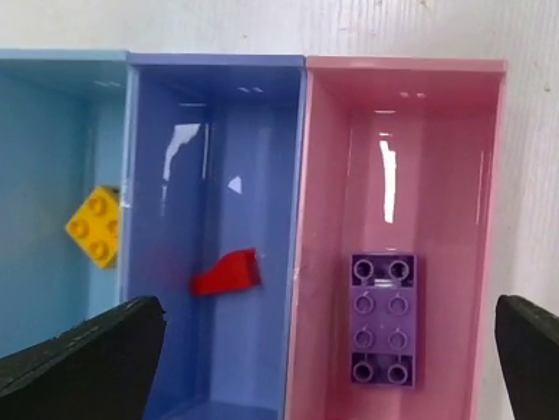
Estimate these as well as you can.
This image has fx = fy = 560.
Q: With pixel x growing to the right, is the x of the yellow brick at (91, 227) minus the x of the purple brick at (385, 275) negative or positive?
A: negative
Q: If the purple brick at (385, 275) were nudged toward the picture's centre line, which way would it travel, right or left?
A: left
